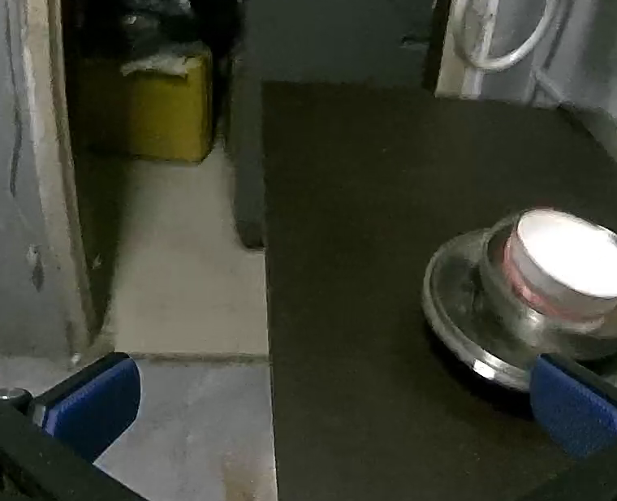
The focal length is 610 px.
> Compute the depth of the black table at (369, 172) in camera coordinates. I need it in cm.
56
> So is the white bowl at (571, 258) further from the camera than 24 cm, would you say?
yes
> I need the actual distance from the white bowl at (571, 258) to the steel plate at (450, 311), not the on-screen one. I need it in cm.
8
> Determine whether the steel plate at (450, 311) or pixel (513, 196) is closer to the camera.
steel plate at (450, 311)
> Give me the range from the camera to pixel (121, 222). I need it in cm.
170
> In three-dimensional space, how far apart are pixel (104, 233) and the black table at (369, 172)? I need it in cm.
125
